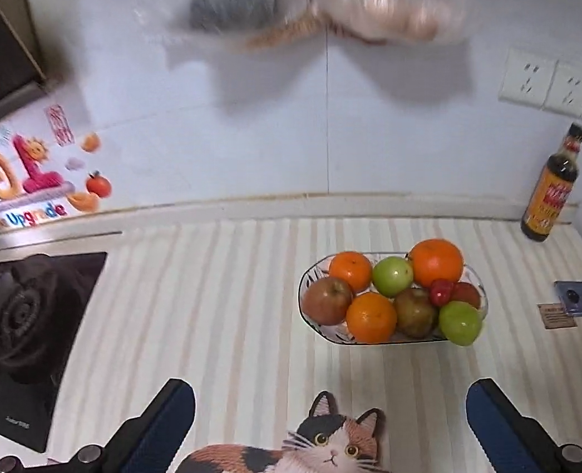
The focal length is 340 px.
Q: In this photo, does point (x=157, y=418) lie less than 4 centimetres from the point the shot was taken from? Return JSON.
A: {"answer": false}
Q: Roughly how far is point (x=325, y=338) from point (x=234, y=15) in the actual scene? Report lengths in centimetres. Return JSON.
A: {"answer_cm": 41.8}
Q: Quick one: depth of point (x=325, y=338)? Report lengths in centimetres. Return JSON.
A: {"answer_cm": 45.5}
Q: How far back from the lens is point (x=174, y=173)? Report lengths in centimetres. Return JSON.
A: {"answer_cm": 58.8}
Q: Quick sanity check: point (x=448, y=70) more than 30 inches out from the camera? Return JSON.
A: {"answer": false}
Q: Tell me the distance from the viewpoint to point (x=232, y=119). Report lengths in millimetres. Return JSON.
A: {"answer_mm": 512}
